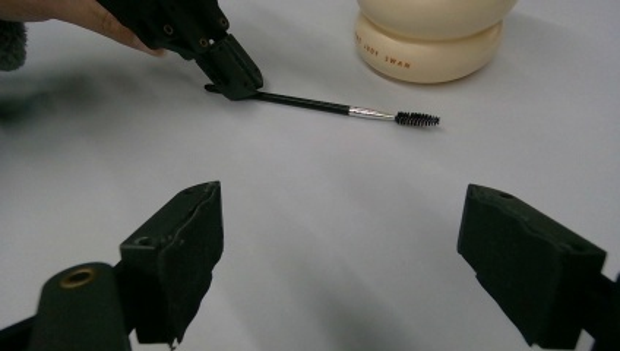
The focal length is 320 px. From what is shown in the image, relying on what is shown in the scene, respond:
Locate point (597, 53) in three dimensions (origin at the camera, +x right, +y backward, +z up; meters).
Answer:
(0.201, -0.221, 0.085)

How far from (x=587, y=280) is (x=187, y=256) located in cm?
8.2

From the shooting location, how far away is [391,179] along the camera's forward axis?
0.577 feet

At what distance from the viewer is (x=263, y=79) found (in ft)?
0.80

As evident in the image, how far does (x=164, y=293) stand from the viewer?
6.3 centimetres

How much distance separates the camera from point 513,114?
19.5 cm

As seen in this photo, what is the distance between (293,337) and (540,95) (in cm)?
20.8

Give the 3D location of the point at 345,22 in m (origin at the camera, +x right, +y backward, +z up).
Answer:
(0.032, -0.276, 0.133)

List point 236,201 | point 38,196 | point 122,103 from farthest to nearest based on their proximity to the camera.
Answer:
point 122,103 → point 38,196 → point 236,201

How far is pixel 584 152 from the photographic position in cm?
17.4

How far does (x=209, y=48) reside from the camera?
0.663 ft

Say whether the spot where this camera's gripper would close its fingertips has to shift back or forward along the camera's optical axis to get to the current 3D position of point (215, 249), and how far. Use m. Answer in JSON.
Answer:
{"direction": "back", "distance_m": 0.026}

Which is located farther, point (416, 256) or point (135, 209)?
point (135, 209)

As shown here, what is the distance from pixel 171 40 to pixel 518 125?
211mm

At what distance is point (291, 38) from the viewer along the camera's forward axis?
0.893 ft

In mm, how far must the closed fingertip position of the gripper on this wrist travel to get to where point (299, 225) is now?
59

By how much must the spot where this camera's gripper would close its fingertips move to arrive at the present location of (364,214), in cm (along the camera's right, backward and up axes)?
(2.0, -5.3, -1.4)

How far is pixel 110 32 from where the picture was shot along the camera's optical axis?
0.596ft

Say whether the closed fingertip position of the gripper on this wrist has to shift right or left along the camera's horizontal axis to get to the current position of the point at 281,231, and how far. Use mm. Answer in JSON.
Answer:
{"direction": "left", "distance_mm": 23}

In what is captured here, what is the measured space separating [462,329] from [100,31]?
0.24 metres

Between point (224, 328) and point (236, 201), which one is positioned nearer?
point (224, 328)

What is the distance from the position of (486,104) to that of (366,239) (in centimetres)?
12.3

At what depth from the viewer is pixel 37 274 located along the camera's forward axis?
168 mm

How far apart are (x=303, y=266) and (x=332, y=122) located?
9.7 centimetres

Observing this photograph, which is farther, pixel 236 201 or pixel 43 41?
pixel 43 41

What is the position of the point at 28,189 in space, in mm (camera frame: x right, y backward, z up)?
(-184, -207, -9)

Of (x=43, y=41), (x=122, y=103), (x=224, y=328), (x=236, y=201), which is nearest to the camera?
(x=224, y=328)
